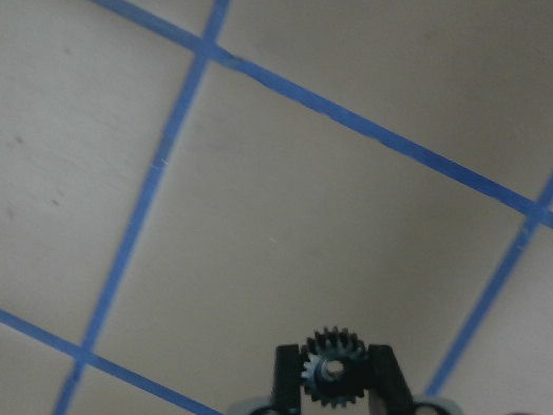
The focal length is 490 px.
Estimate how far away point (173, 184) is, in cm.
33.6
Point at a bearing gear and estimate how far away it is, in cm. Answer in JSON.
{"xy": [334, 355], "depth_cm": 14.6}
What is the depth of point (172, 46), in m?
0.317
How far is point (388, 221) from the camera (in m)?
0.331
